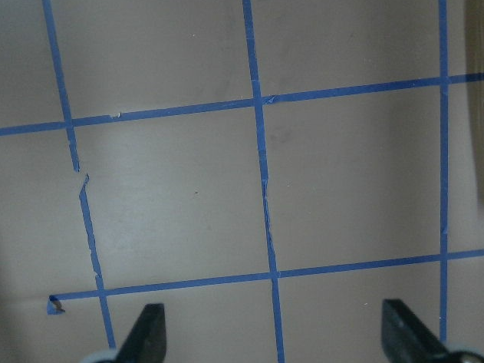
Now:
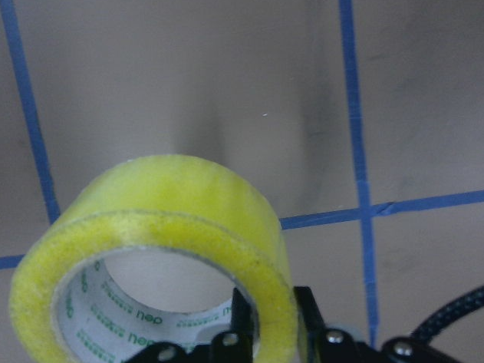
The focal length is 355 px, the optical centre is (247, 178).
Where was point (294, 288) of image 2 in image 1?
on the gripper
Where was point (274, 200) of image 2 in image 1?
[199, 91]
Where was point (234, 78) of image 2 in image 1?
[173, 12]
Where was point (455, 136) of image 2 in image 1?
[314, 51]
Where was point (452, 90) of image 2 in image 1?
[311, 21]
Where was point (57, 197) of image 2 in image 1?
[66, 86]
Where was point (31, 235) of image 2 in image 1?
[50, 110]
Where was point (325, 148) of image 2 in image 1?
[231, 58]
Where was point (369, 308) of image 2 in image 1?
[263, 167]
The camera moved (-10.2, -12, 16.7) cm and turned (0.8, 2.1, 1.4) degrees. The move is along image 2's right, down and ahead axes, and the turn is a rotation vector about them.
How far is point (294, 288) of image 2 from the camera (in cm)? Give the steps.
Same point in image 1: it moves with the camera, so can't triangulate
Estimated depth ~ 15.7 cm
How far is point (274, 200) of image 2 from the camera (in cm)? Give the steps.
Same point in image 1: (199, 91)
Lens distortion: small
Corrected for the turn = (199, 91) rotated by (-0.8, -2.1, -1.4) degrees = (184, 97)
Parallax in y = 97 - 200 = -103 px
Pixels from centre = 97 - 178 = -81 px
Depth = (focal length * move down - pixels from centre * move ahead) / parallax = (355 * (-12) - (-81) * 16.7) / (-103) = (-4260 - (-1352.7)) / (-103) = -2907.3 / (-103) = 28.2 cm
